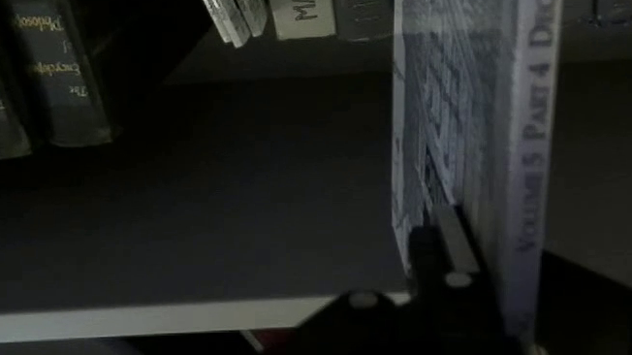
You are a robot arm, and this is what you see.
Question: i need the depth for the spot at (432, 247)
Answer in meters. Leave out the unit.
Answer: 0.14

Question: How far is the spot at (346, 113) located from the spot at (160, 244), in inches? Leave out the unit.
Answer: 8

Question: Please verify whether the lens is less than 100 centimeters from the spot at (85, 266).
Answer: Yes

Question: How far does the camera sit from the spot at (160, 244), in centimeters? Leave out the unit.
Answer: 45

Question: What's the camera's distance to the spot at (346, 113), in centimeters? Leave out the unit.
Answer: 57

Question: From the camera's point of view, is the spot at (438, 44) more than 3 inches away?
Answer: Yes

